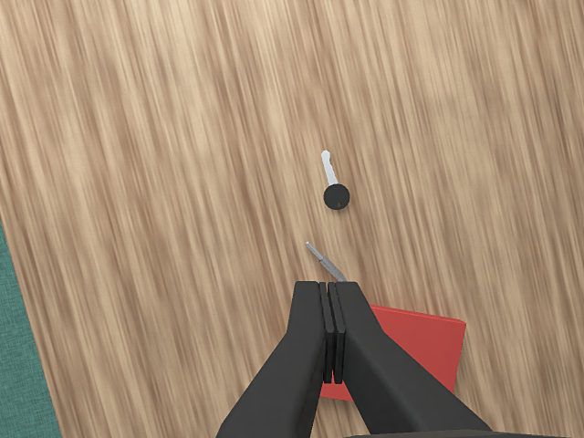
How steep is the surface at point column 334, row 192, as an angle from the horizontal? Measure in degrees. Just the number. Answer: 0
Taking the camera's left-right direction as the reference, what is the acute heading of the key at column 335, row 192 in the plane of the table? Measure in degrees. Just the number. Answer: 66
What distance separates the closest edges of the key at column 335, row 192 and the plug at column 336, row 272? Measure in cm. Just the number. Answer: 3.1
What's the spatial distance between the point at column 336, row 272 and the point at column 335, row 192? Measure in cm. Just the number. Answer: 6.3
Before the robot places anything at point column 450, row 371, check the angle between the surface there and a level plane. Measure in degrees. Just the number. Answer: 0
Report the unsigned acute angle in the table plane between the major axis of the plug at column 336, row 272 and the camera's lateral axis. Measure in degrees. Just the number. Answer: 47
